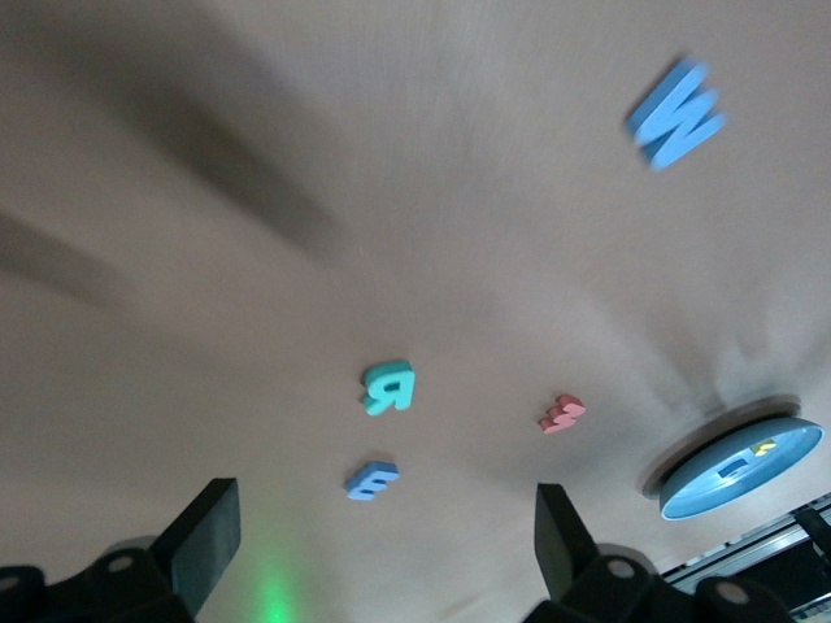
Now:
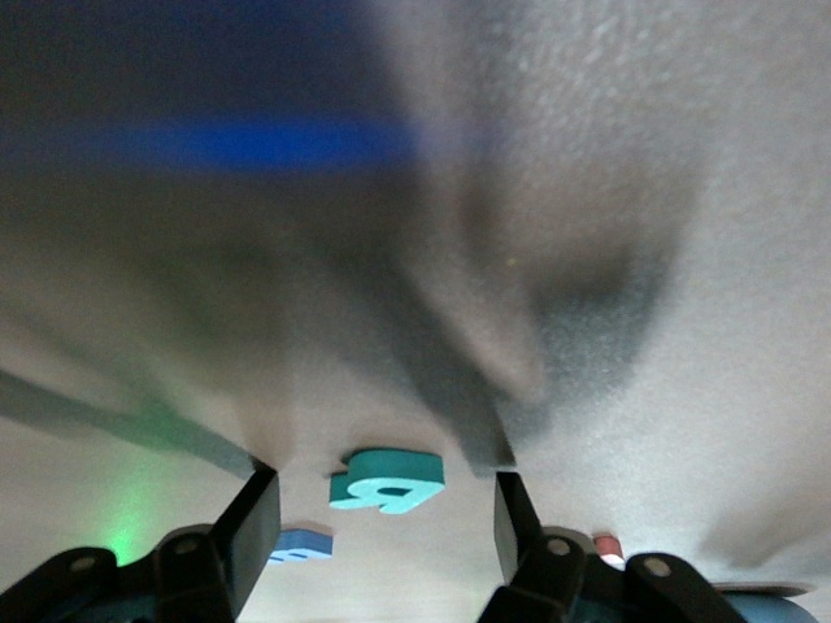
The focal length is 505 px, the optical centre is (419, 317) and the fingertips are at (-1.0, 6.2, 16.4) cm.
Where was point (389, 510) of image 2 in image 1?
[400, 406]
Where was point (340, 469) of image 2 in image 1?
[364, 391]
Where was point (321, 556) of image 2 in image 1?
[393, 476]
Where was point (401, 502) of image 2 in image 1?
[402, 396]
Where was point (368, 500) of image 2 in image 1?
[384, 400]
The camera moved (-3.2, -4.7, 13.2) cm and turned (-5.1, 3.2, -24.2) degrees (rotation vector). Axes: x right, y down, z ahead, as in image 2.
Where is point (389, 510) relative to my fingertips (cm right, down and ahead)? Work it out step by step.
Same point in image 1: (400, 406)
Lens distortion: small
Corrected for the turn = (400, 406) rotated by (5.1, -3.2, 24.2) degrees = (347, 341)
Disparity in y = 341 - 510 = -169 px
Pixels from centre = 341 - 317 = 24 px
Depth = (focal length * move down - pixels from centre * move ahead) / disparity = (505 * (-4.7) - 24 * 13.2) / (-169) = (-2373.5 - 316.8) / (-169) = -2690.3 / (-169) = 15.9 cm
Right of the camera = (x - centre x) * depth / focal length = (389 - 419) * 15.9 / 505 = -0.9 cm
Down from the camera = (y - centre y) * depth / focal length = (510 - 317) * 15.9 / 505 = 6.1 cm
From the fingertips = (right, down, depth) - fingertips = (-0.9, 6.1, 15.9) - (-1.0, 6.2, 16.4) = (0.1, -0.1, -0.5) cm
Between the fingers? yes
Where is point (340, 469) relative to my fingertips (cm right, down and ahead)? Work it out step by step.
Same point in image 1: (364, 391)
Lens distortion: small
Corrected for the turn = (364, 391) rotated by (5.1, -3.2, 24.2) degrees = (320, 312)
Disparity in y = 312 - 469 = -157 px
Pixels from centre = 312 - 317 = -5 px
Depth = (focal length * move down - pixels from centre * move ahead) / disparity = (505 * (-4.7) - (-5) * 13.2) / (-157) = (-2373.5 - (-66)) / (-157) = -2307.5 / (-157) = 14.7 cm
Right of the camera = (x - centre x) * depth / focal length = (340 - 419) * 14.7 / 505 = -2.3 cm
Down from the camera = (y - centre y) * depth / focal length = (469 - 317) * 14.7 / 505 = 4.4 cm
From the fingertips = (right, down, depth) - fingertips = (-2.3, 4.4, 14.7) - (-1.0, 6.2, 16.4) = (-1.3, -1.8, -1.7) cm
Between the fingers? no
